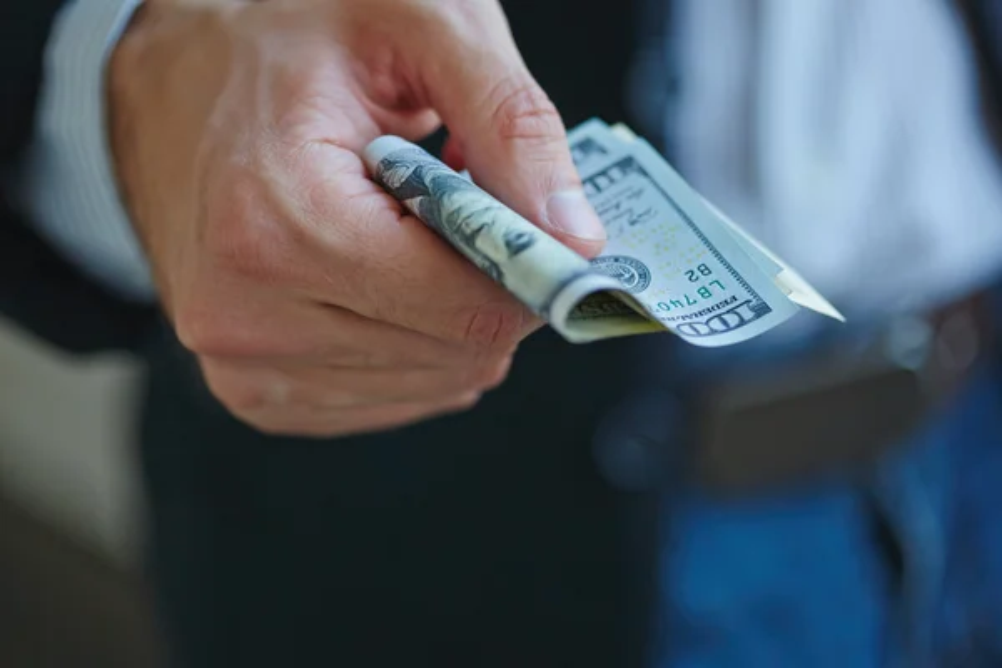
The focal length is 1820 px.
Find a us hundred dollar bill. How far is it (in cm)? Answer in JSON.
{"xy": [635, 259], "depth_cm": 36.9}
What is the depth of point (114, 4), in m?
0.413
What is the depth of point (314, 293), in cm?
35.5
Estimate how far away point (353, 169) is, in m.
0.354
